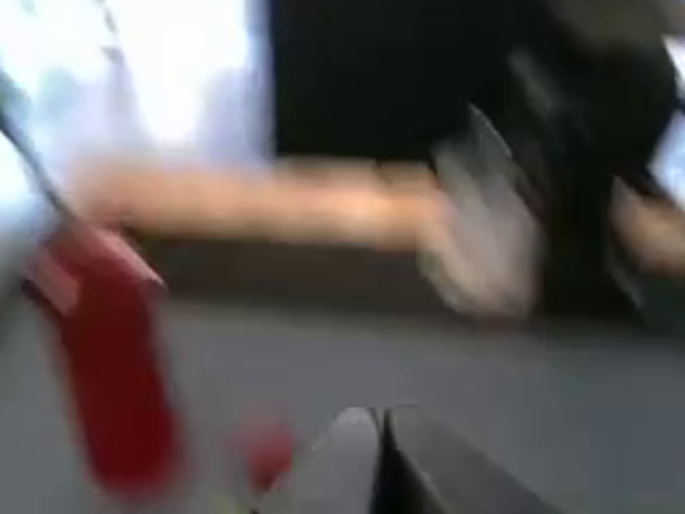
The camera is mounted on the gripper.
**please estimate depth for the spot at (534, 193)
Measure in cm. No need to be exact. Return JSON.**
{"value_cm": 51}

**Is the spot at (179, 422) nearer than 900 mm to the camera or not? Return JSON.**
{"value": true}

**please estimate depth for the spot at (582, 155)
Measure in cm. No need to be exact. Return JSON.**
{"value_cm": 48}

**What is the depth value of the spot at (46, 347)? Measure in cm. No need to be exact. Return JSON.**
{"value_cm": 53}

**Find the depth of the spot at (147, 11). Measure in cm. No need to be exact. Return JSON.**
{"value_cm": 373}

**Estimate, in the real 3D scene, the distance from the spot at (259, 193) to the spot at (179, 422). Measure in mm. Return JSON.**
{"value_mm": 267}

